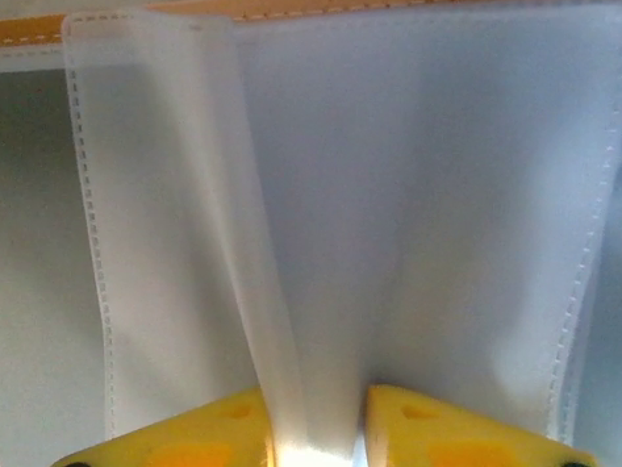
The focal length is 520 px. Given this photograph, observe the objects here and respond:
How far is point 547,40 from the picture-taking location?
0.065 metres

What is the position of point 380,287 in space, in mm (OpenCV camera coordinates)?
(11, 9, 83)

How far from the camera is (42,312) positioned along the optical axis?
10.2cm

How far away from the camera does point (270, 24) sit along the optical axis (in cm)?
7.4

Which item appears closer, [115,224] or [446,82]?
[446,82]

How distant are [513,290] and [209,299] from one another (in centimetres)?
4.9

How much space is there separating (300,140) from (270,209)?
1.2 cm

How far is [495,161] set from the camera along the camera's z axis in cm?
7.3

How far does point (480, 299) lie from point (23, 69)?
0.083m

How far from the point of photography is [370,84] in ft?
0.238

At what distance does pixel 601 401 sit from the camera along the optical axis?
0.082 m

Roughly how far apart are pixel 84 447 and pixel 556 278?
9.9 centimetres

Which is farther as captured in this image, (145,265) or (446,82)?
(145,265)

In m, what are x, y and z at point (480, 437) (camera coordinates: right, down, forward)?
(0.023, 0.028, 0.071)

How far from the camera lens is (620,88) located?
66mm

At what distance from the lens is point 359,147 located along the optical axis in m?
0.076
